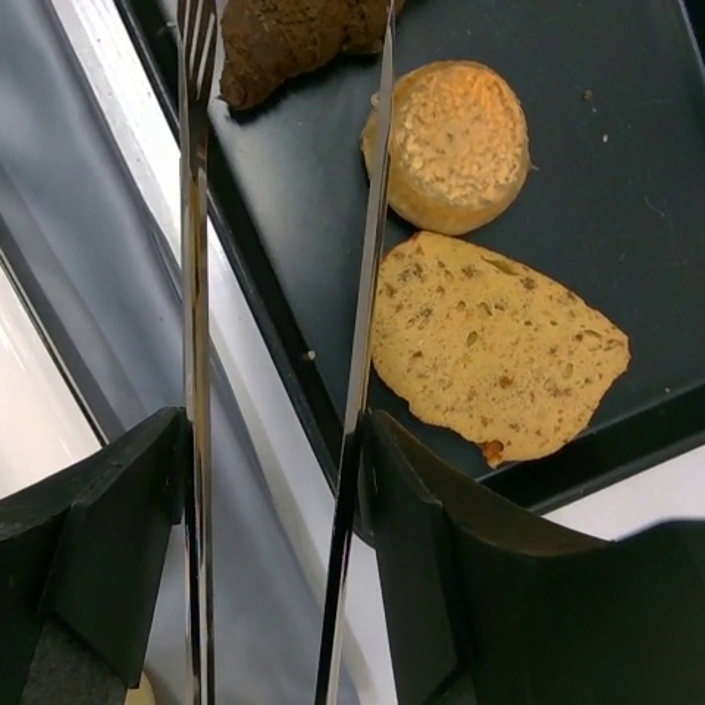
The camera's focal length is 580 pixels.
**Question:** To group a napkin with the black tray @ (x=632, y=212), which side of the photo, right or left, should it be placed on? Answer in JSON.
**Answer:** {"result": "right"}

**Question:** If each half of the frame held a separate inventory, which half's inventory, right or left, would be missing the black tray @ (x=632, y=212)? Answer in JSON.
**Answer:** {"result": "left"}

